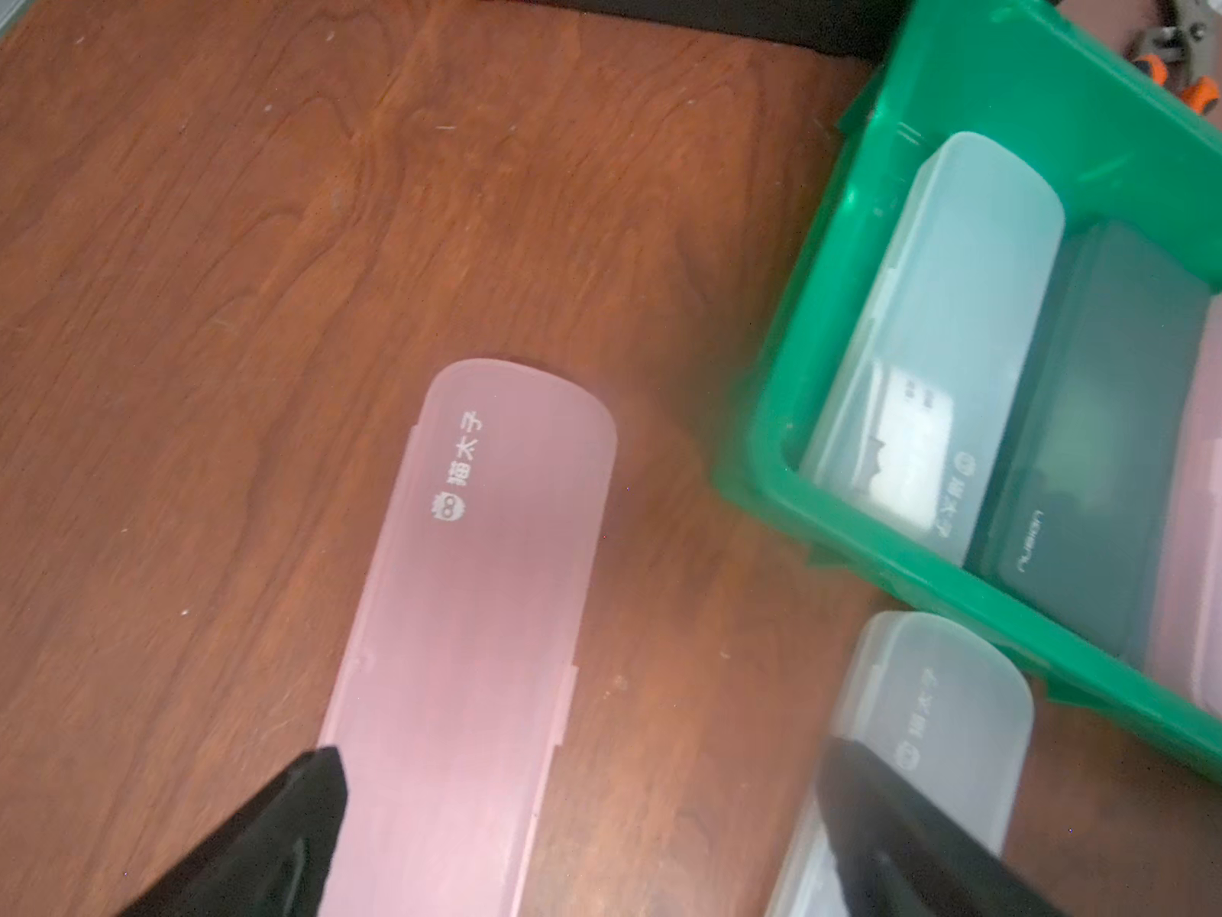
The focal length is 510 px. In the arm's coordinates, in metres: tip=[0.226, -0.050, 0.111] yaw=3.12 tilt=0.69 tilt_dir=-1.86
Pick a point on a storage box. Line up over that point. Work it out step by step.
Storage box: pixel (1068, 539)
Spot straight below the gripper: (534, 677)
Error right in the image ≈ 0.227 m
Error up in the image ≈ 0.045 m
Image right, in the arm's axes = (cos(yaw), sin(yaw)) = (cos(3.12), sin(3.12)) = (-1.000, 0.022)
Image up, in the arm's axes = (-sin(yaw), cos(yaw)) = (-0.022, -1.000)
Move = error right × image right + error up × image up = 0.227 × (-1.000, 0.022) + 0.045 × (-0.022, -1.000) = (-0.228, -0.040) m
New position = tip + move = (0.226, -0.050) + (-0.228, -0.040) = (-0.002, -0.090) m
Length of the move = √((-0.228)² + (-0.040)²) = 0.231 m
Lined up before the move (within 0.02 m)? 0.231 ≥ 0.02, so no
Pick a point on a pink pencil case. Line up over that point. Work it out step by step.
Pink pencil case: pixel (452, 695)
Spot straight below the gripper: (534, 677)
Error right in the image ≈ -0.028 m
Error up in the image ≈ -0.006 m
Image right, in the arm's axes = (cos(yaw), sin(yaw)) = (cos(3.12), sin(3.12)) = (-1.000, 0.022)
Image up, in the arm's axes = (-sin(yaw), cos(yaw)) = (-0.022, -1.000)
Move = error right × image right + error up × image up = -0.028 × (-1.000, 0.022) + (-0.006) × (-0.022, -1.000) = (0.028, 0.005) m
New position = tip + move = (0.226, -0.050) + (0.028, 0.005) = (0.254, -0.045) m
Length of the move = √(0.028² + 0.005²) = 0.028 m
Lined up before the move (within 0.02 m)? 0.028 ≥ 0.02, so no
